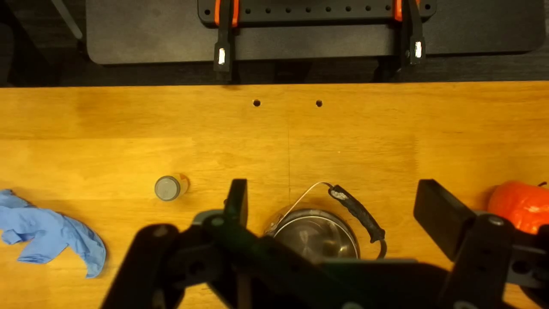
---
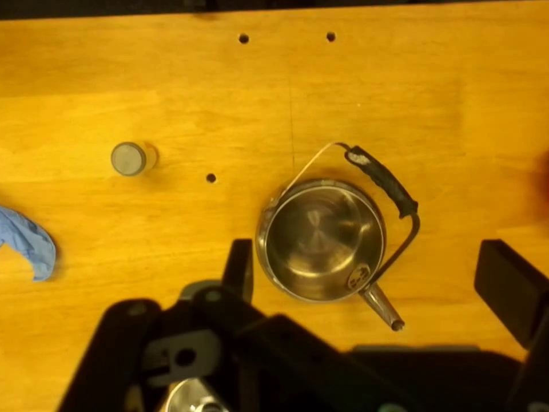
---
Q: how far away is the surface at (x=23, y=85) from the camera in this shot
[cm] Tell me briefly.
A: Maybe 38.9 cm.
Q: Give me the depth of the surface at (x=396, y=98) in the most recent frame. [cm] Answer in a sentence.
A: It's roughly 39.0 cm from the lens.
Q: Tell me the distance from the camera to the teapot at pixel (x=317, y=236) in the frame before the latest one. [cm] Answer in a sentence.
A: Its depth is about 38.4 cm.
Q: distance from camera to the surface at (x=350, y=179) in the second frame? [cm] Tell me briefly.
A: 40.0 cm from the camera.
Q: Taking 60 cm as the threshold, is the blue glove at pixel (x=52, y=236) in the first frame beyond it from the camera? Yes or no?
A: no
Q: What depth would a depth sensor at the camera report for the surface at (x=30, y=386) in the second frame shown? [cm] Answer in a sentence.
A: I'd estimate 42.9 cm.
